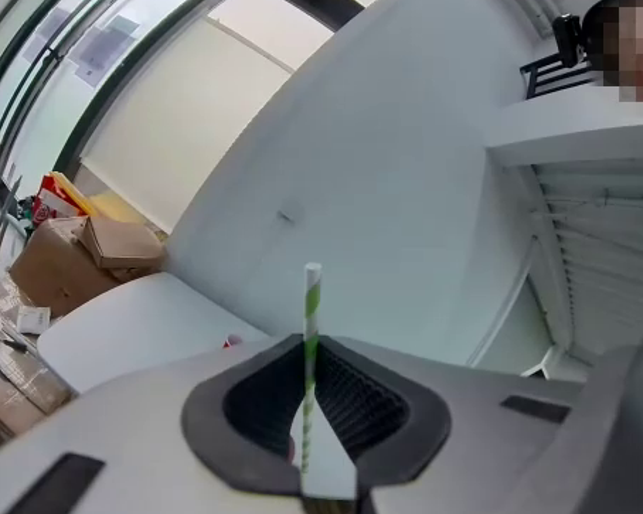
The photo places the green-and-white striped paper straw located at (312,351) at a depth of 10.4 centimetres.
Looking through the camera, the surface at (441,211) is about 114.4 centimetres away.
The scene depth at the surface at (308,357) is 10.4 centimetres.
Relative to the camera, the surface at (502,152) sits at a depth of 110.8 centimetres.
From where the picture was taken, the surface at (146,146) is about 88.3 centimetres away.
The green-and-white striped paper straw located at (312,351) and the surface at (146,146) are 140.7 centimetres apart.
